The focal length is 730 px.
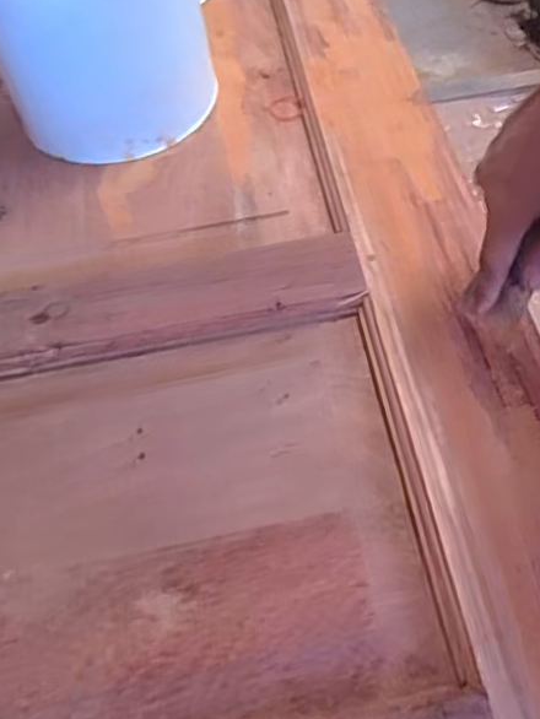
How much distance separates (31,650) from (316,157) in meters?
0.398

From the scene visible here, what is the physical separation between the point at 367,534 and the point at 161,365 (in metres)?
0.175

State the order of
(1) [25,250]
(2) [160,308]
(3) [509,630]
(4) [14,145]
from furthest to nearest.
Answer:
1. (4) [14,145]
2. (1) [25,250]
3. (2) [160,308]
4. (3) [509,630]

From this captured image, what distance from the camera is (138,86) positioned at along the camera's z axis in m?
0.571

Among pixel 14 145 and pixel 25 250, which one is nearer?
pixel 25 250

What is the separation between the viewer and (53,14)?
0.497 metres

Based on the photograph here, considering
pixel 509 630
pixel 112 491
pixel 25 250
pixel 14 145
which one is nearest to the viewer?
pixel 509 630

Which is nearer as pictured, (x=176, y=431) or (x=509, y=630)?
(x=509, y=630)

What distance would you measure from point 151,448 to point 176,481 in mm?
28

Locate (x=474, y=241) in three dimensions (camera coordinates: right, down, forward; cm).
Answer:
(14.9, -8.7, 51.5)

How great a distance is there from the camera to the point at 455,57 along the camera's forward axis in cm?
211.4

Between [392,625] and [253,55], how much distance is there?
1.727 ft

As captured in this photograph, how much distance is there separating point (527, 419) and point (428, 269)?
126 millimetres

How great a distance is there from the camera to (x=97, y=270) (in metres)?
0.542

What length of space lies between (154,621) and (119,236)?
28.1 centimetres

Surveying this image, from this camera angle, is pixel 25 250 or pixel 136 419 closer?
pixel 136 419

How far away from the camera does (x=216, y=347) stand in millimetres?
500

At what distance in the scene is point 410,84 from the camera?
624 mm

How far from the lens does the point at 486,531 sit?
409 mm

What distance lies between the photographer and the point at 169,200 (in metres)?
0.583

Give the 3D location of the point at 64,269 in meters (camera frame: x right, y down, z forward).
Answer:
(-0.152, -0.070, 0.551)

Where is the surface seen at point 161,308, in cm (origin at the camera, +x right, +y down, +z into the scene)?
(-7.5, -3.8, 51.7)

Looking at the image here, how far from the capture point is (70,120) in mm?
575
